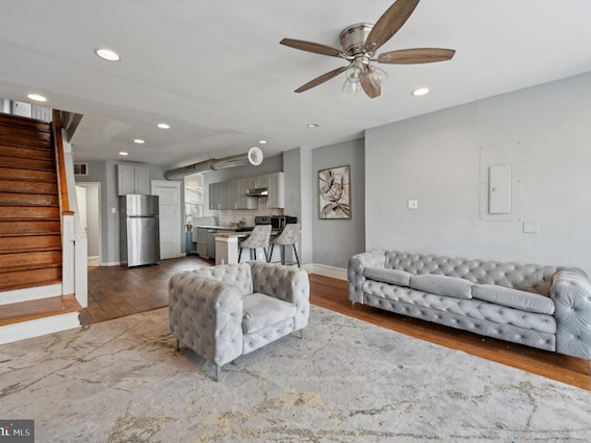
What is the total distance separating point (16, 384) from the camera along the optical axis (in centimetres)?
206

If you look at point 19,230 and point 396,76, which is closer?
point 396,76

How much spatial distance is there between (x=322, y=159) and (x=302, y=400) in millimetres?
4369

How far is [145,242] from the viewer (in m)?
6.52

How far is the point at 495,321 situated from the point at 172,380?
2.83m

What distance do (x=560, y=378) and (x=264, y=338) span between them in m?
2.31

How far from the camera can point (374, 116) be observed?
12.3ft

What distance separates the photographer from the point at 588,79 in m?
2.64

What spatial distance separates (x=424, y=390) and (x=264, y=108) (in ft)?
10.7

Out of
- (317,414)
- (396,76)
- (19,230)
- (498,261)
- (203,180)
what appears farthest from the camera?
(203,180)

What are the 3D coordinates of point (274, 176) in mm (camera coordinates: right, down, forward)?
(-458, -973, 5914)

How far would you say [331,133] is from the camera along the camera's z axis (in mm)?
4570

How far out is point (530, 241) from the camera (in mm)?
2980

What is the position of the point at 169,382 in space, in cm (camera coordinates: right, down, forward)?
(-95, 121, 207)

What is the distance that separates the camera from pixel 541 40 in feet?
6.88

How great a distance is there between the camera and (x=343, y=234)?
16.9 ft

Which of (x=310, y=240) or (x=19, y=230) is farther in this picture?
(x=310, y=240)

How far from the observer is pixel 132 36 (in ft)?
6.49

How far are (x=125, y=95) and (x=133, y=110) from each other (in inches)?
19.7

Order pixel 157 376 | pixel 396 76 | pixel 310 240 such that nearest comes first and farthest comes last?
1. pixel 157 376
2. pixel 396 76
3. pixel 310 240

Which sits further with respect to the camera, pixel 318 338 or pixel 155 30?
pixel 318 338

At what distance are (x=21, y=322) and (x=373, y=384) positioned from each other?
3.42 metres

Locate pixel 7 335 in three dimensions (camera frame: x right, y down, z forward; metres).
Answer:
(-2.83, 1.12, 2.71)
